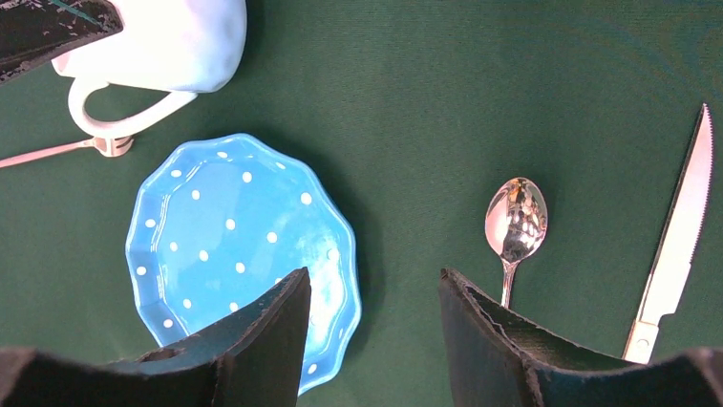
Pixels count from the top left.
[request] To push the knife at column 685, row 215 away from the fork at column 116, row 148, should I put my hand on the left or right side of the knife at column 685, row 215, as seen from the camera? Answer in JSON.
[reply] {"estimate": "left"}
[request] Working left-to-right across the frame, which of the spoon at column 516, row 220 and the fork at column 116, row 148 gets handled last, the fork at column 116, row 148 or the spoon at column 516, row 220? Answer in JSON.
[reply] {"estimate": "the spoon"}
[request] Would moving the gripper leftward in the image take it from the spoon at column 516, row 220 toward the knife at column 685, row 215? Answer in JSON.
[reply] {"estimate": "no"}
[request] In top-left-origin pixel coordinates, is the y of the knife at column 685, row 215 minus the y of the fork at column 116, row 148 negative or positive? Answer in JSON.
[reply] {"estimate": "positive"}
[request] Pulled directly away from the camera, would the knife at column 685, row 215 lead the way ahead of the fork at column 116, row 148? Answer in JSON.
[reply] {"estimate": "no"}
